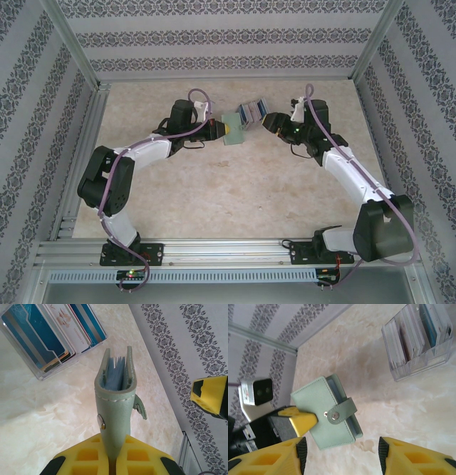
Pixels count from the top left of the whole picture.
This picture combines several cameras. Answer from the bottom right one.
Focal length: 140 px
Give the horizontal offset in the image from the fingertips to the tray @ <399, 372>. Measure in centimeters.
It comes to 10.3cm to the right.
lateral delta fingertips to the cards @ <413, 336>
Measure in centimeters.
It comes to 10.8cm to the right.
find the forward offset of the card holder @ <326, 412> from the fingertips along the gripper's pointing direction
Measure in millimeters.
About 103mm, forward only.
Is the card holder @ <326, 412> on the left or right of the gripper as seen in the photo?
The card holder @ <326, 412>? left.
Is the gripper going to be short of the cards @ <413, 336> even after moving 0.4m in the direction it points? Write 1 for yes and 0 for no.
0
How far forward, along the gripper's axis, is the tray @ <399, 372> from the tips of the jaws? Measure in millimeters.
Still 173mm.
